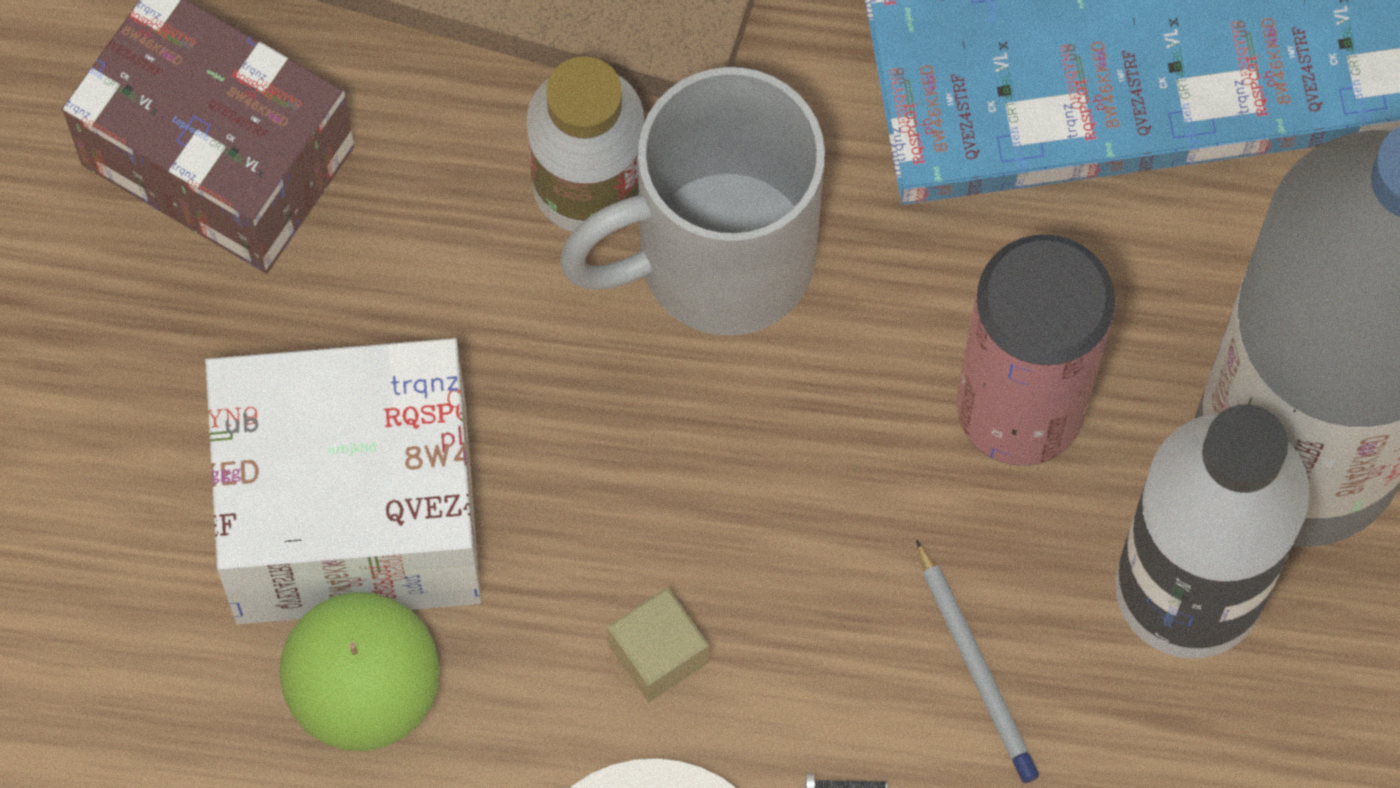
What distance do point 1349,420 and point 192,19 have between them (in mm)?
501

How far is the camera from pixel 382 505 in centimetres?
170.4

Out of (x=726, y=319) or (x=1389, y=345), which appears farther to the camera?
(x=726, y=319)

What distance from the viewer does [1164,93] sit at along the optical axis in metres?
1.83

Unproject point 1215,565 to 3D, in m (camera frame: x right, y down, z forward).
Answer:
(0.193, 0.064, 1.646)

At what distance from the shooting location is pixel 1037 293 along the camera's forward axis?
167.6 centimetres

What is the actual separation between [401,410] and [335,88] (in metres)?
0.15

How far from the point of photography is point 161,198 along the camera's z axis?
71.20 inches

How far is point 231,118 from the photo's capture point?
5.817 ft

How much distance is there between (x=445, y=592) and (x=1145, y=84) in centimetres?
36.2

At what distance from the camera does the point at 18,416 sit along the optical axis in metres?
1.80

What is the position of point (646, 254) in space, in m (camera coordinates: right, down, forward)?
(-0.022, -0.057, 1.785)

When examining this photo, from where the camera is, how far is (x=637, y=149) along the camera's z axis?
5.813ft

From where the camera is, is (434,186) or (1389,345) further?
(434,186)

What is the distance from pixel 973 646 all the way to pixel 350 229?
31.3cm

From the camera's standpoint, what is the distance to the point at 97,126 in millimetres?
1772
